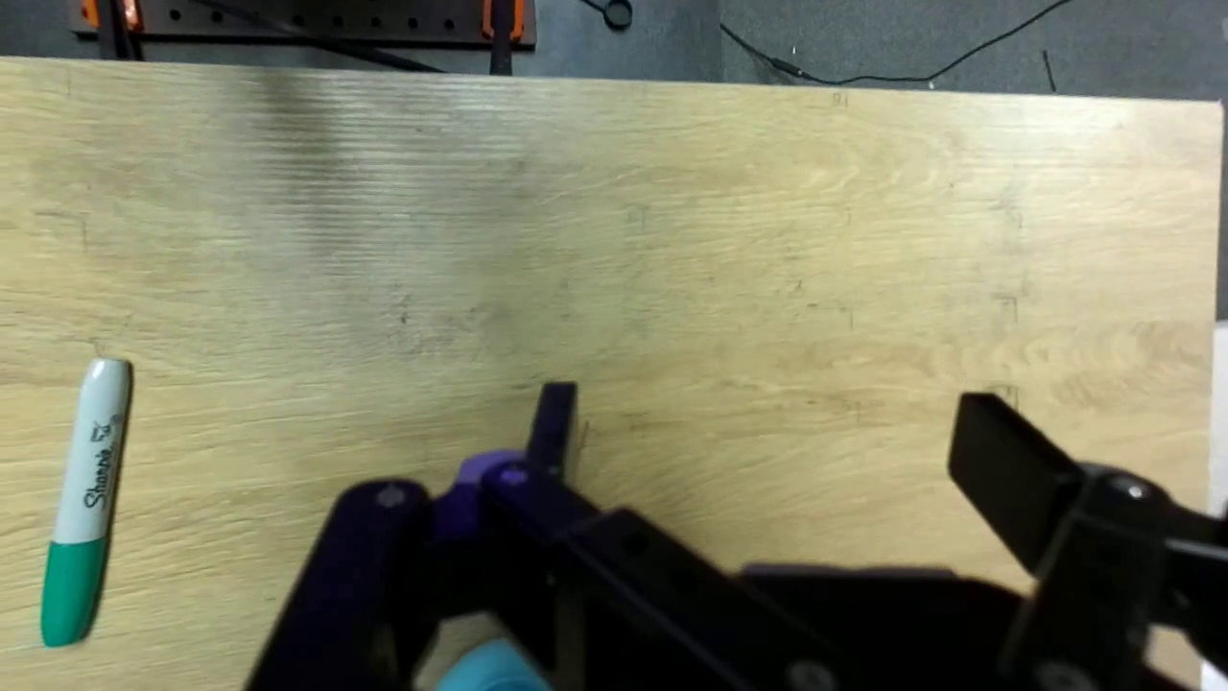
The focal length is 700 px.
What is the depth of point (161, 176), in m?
0.34
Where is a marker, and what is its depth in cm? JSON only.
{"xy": [87, 497], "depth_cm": 33.9}
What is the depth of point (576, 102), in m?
0.39
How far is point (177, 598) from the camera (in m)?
0.36
